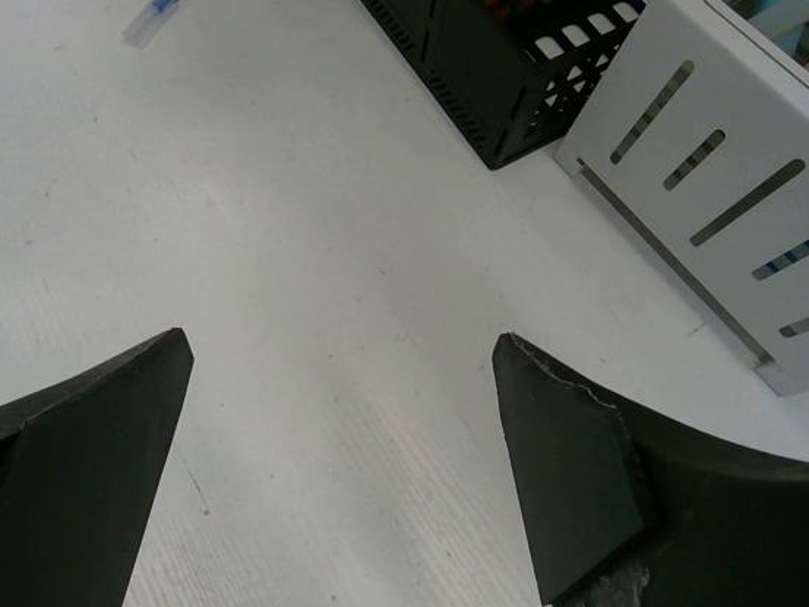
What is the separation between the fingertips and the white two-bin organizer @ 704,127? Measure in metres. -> 0.217
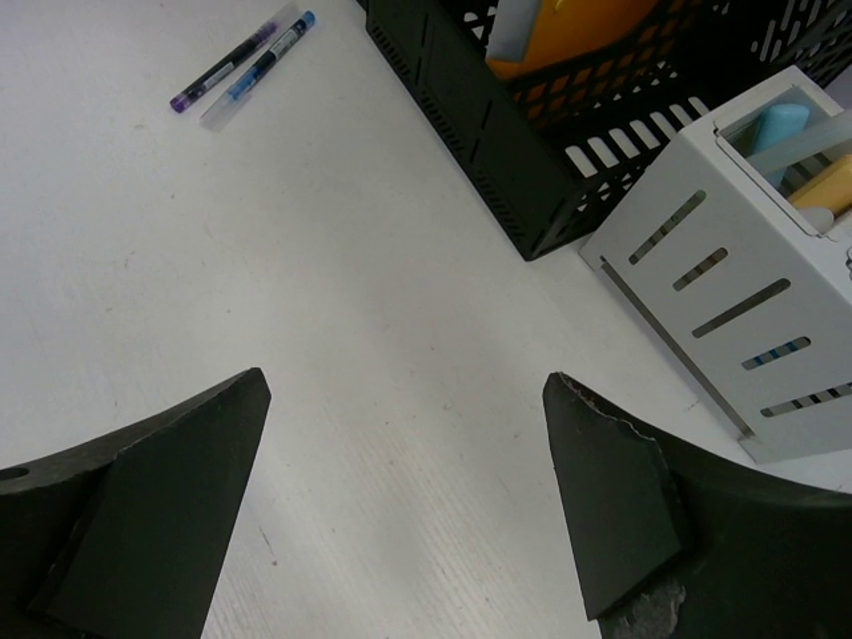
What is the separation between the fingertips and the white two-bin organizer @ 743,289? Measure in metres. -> 0.230
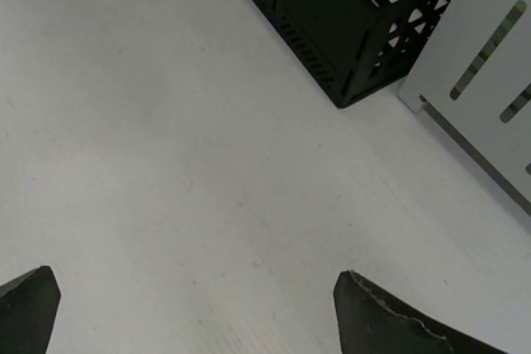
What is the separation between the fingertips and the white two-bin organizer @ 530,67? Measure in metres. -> 0.220
